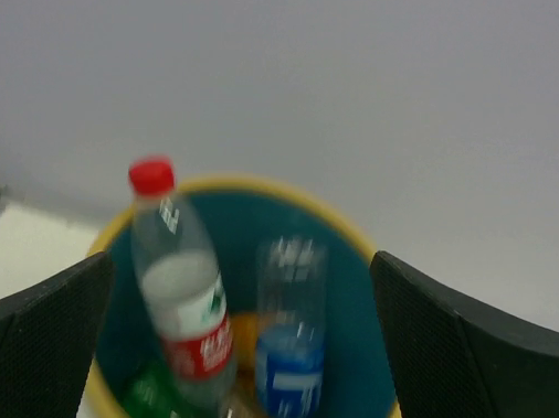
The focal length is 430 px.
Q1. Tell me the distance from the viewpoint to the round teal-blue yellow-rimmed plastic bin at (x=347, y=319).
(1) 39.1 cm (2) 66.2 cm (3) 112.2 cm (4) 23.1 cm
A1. (1) 39.1 cm

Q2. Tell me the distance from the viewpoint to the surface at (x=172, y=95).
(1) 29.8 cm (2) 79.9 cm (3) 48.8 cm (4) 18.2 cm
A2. (3) 48.8 cm

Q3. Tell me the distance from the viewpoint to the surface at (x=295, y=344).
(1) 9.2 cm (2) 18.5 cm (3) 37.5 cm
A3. (3) 37.5 cm

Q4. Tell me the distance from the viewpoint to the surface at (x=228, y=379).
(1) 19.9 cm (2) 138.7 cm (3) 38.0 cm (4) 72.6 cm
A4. (3) 38.0 cm

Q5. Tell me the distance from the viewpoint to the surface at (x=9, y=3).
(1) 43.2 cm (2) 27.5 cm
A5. (1) 43.2 cm

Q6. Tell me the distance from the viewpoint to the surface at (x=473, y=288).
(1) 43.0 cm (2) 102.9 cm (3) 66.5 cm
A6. (3) 66.5 cm

